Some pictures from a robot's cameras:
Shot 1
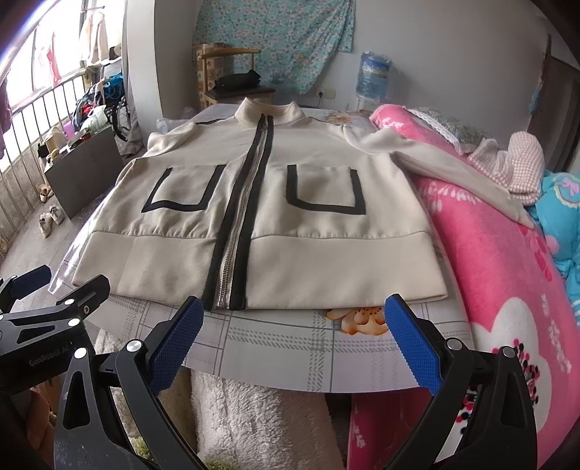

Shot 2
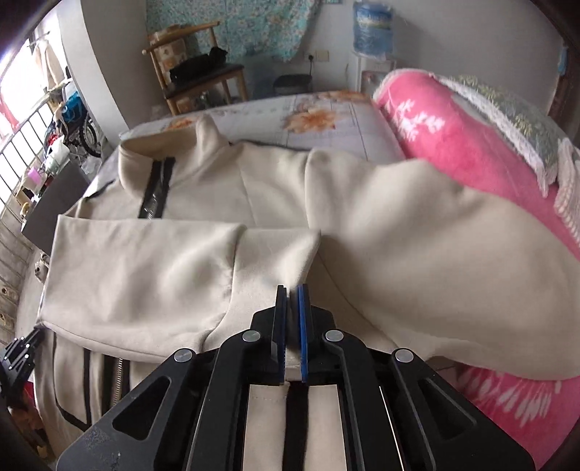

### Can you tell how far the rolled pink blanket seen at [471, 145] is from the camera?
approximately 180 millimetres

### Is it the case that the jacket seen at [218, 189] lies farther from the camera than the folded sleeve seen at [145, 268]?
yes

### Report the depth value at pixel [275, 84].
approximately 1217 millimetres

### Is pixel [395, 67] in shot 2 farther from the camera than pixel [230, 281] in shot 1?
yes

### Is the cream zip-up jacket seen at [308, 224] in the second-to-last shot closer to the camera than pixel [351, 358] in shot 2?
no

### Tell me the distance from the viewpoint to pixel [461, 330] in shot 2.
approximately 111 millimetres

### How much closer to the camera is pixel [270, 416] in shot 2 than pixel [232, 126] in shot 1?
408 millimetres

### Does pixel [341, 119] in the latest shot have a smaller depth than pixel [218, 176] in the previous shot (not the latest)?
yes

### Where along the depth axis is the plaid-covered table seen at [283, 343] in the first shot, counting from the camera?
approximately 188 millimetres

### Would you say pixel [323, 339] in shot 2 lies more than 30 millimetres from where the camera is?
yes

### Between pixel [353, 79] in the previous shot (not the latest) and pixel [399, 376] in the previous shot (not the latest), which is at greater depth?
pixel [353, 79] in the previous shot (not the latest)

